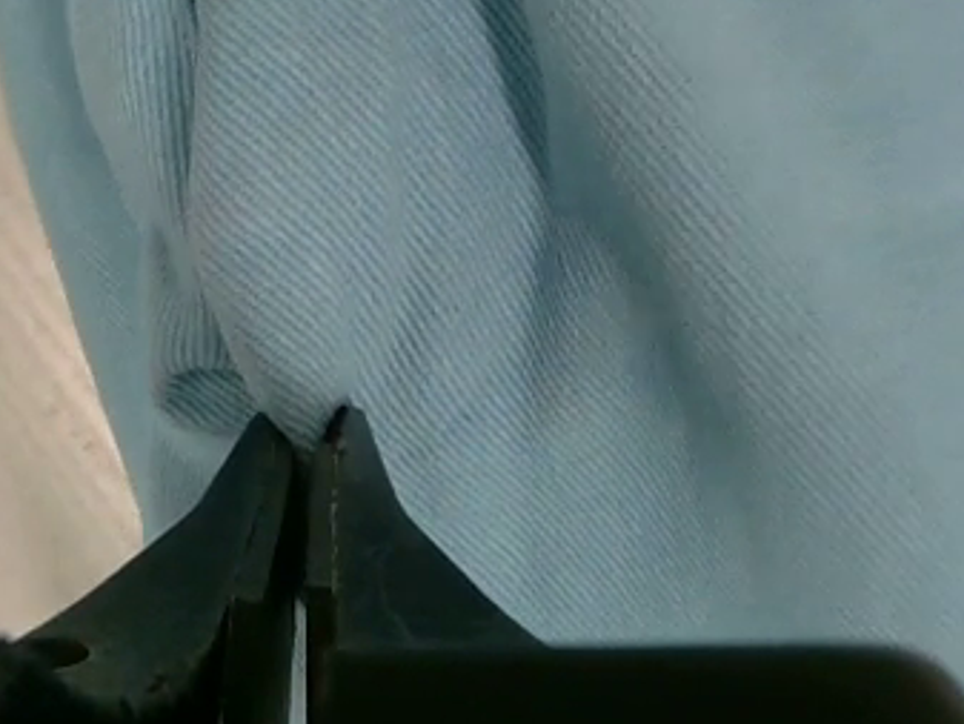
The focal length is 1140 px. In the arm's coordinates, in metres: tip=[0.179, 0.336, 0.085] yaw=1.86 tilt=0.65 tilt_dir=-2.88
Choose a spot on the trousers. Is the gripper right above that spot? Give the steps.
Trousers: at (665, 27)
Going straight down, the gripper lands at: (319, 343)
Gap right in the image ≈ 0.050 m
Gap up in the image ≈ 0.052 m
Image right, in the arm's axes = (cos(yaw), sin(yaw)) = (cos(1.86), sin(1.86)) = (-0.285, 0.958)
Image up, in the arm's axes = (-sin(yaw), cos(yaw)) = (-0.958, -0.285)
Move = gap right × image right + gap up × image up = 0.050 × (-0.285, 0.958) + 0.052 × (-0.958, -0.285) = (-0.064, 0.033) m
Target = tip + move = (0.179, 0.336) + (-0.064, 0.033) = (0.115, 0.369) m
Distance to move = √((-0.064)² + 0.033²) = 0.072 m
Lined up (within 0.02 m)? 0.072 ≥ 0.02, so no
